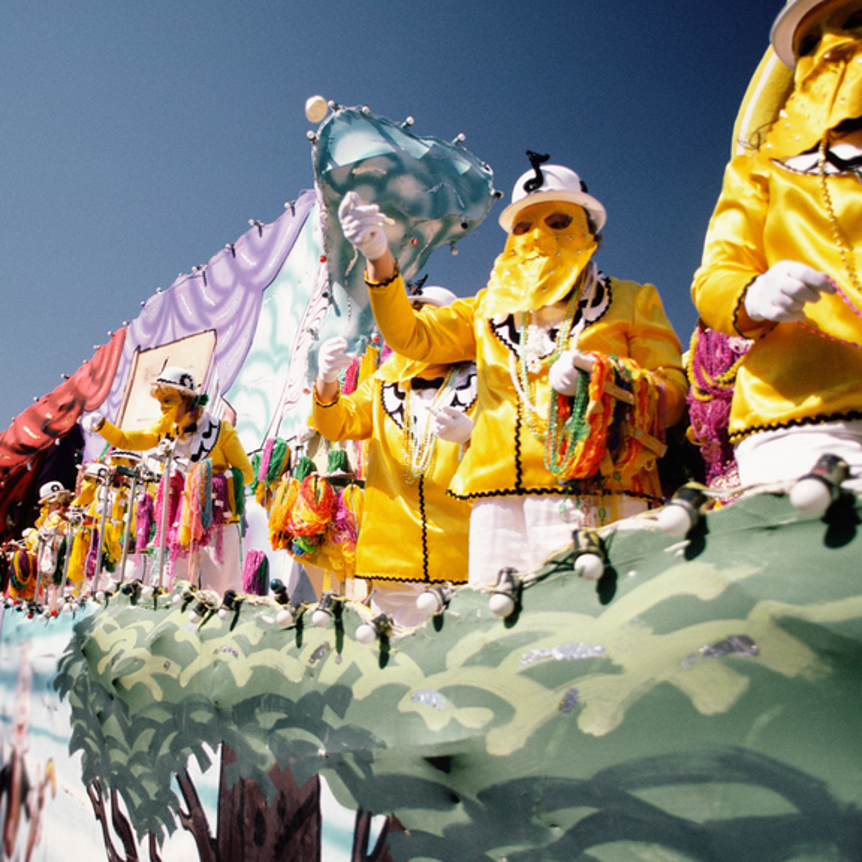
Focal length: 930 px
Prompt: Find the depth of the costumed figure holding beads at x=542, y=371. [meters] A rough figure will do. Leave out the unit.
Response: 2.4

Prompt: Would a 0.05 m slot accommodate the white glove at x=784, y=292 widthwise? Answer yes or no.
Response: no

